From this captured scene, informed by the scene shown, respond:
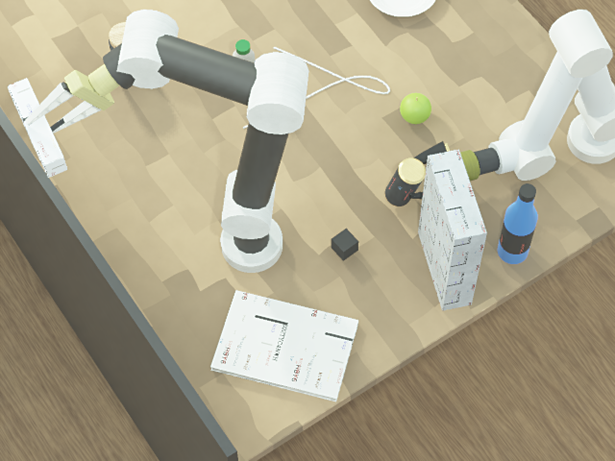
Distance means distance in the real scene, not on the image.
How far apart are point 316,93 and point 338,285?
17.57 inches

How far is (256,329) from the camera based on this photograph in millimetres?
2716

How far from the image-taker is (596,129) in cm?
279.1

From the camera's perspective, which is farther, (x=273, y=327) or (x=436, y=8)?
(x=436, y=8)

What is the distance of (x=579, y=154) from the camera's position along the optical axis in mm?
2892

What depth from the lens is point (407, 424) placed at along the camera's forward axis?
3532 mm

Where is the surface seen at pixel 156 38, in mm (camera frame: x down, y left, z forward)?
(-320, 253, 2412)

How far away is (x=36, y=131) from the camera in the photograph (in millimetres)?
2477

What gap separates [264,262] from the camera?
9.074ft

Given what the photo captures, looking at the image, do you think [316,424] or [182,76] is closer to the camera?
[182,76]

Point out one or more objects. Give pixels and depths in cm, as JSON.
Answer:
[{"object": "bottle", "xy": [518, 227], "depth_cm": 267.3}, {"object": "block", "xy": [344, 244], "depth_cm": 277.7}]

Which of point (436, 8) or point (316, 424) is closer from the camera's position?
point (436, 8)

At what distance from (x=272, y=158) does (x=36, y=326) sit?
1.401 m

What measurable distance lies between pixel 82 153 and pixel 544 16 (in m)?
1.710

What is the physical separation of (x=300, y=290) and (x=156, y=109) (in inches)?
20.20

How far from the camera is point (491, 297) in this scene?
9.065ft

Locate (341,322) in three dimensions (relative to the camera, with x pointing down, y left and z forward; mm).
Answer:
(173, -64, 2723)

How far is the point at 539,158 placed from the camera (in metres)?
2.807
